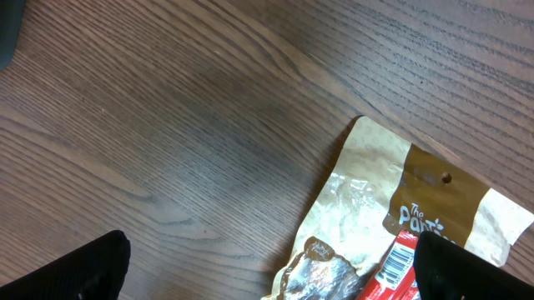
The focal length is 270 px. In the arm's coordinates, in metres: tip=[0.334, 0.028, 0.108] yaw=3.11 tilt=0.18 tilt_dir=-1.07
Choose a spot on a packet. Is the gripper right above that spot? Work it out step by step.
Packet: at (395, 190)
Spot straight below the gripper: (281, 151)
Error right in the picture ~ 0.081 m
Error up in the picture ~ -0.018 m
Picture right, in the arm's axes = (cos(yaw), sin(yaw)) = (cos(3.11), sin(3.11)) = (-1.000, 0.032)
Picture up, in the arm's axes = (-sin(yaw), cos(yaw)) = (-0.032, -1.000)
Move = error right * picture right + error up * picture up = 0.081 * (-1.000, 0.032) + (-0.018) * (-0.032, -1.000) = (-0.080, 0.021) m
Goal = tip + move = (0.334, 0.028) + (-0.080, 0.021) = (0.254, 0.049) m
Length of the move = sqrt((-0.080)**2 + 0.021**2) = 0.083 m
Lined up (within 0.02 m)? 0.083 >= 0.02, so no
